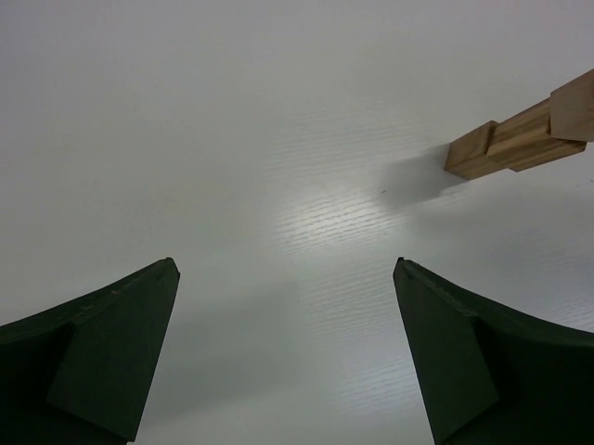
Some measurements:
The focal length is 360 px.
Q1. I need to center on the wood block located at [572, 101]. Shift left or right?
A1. right

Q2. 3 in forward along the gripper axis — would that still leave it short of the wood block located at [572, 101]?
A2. yes

